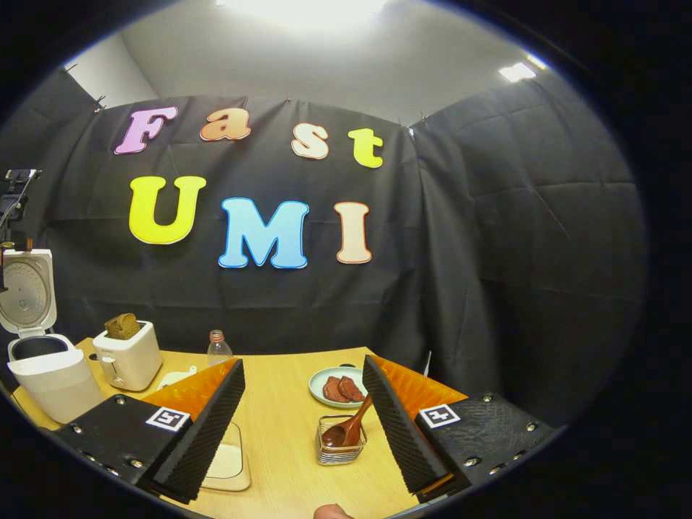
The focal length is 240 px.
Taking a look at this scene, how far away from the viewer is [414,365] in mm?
905

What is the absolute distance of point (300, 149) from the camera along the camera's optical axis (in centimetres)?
93.1

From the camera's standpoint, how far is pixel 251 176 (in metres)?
0.83

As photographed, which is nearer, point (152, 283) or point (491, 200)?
point (152, 283)

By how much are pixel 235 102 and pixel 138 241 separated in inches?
34.27

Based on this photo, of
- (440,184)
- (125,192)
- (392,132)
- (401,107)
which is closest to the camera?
(125,192)

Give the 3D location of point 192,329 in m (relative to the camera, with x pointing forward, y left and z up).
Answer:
(0.710, 0.579, -0.313)

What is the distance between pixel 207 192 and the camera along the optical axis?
0.75 meters

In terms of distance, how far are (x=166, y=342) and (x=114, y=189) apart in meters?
0.76

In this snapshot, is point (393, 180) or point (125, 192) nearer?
point (125, 192)

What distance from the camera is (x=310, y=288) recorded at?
0.91m

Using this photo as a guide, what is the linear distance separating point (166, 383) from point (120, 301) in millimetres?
481

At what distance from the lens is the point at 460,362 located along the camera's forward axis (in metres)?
0.80

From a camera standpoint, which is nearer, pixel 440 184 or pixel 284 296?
pixel 284 296

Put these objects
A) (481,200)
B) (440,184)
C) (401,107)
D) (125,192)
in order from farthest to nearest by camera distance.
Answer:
(401,107), (440,184), (481,200), (125,192)

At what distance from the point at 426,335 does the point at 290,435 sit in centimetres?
75.7

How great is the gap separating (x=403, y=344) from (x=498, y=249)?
0.61 meters

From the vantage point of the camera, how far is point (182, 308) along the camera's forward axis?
700mm

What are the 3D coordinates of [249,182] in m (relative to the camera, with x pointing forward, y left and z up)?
(0.825, 0.376, 0.355)

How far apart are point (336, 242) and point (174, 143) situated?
873 millimetres

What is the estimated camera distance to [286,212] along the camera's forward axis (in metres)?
0.89

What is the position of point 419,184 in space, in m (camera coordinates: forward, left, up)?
(1.118, -0.397, 0.439)

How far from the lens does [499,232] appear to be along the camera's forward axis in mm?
770
